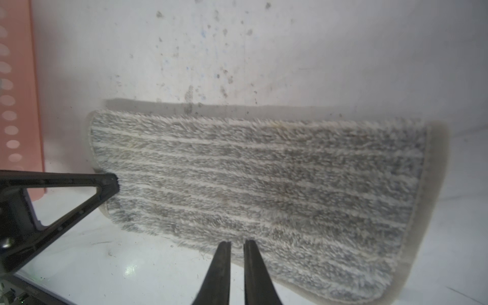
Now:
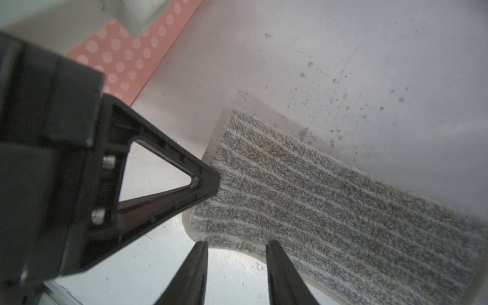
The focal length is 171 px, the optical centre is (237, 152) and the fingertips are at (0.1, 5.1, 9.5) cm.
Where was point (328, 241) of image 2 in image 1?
[236, 215]
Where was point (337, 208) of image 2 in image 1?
[233, 176]
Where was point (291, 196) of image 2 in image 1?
[180, 178]
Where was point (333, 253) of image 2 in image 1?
[247, 226]
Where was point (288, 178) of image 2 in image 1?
[167, 162]
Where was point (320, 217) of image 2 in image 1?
[219, 192]
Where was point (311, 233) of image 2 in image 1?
[215, 211]
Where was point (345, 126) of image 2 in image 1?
[231, 60]
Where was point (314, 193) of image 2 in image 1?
[202, 167]
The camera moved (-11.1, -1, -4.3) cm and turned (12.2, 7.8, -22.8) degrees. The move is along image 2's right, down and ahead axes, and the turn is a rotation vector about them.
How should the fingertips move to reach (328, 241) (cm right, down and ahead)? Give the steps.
In image 1: (236, 215)
Lens distortion: small
Without the rotation = (236, 215) rotated by (-12.2, -7.8, 22.8) degrees = (176, 250)
Shift in x = 176 - 328 = -152 px
Pixels from centre = 176 - 237 = -61 px
Depth = (focal length * move right - pixels from centre * move ahead) / shift = (171 * (-11.1) - (-61) * (-4.3)) / (-152) = (-1898.1 - 262.3) / (-152) = -2160.4 / (-152) = 14.2 cm
Right of the camera ≈ 7.5 cm
Down from the camera ≈ 6.9 cm
From the fingertips = (right, down, depth) - fingertips = (7.5, 6.9, 14.2) - (0.1, 5.1, 9.5) = (7.4, 1.8, 4.7) cm
Would the fingertips close on that exact spot? no
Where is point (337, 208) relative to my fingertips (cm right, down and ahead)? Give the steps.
In image 1: (233, 176)
Lens distortion: small
Without the rotation = (233, 176) rotated by (-12.2, -7.8, 22.8) degrees = (192, 206)
Shift in x = 192 - 337 = -145 px
Pixels from centre = 192 - 237 = -45 px
Depth = (focal length * move right - pixels from centre * move ahead) / shift = (171 * (-11.1) - (-45) * (-4.3)) / (-145) = (-1898.1 - 193.5) / (-145) = -2091.6 / (-145) = 14.4 cm
Right of the camera ≈ 8.4 cm
Down from the camera ≈ 4.4 cm
From the fingertips = (right, down, depth) - fingertips = (8.4, 4.4, 14.4) - (0.1, 5.1, 9.5) = (8.3, -0.7, 4.9) cm
Would the fingertips close on that exact spot? no
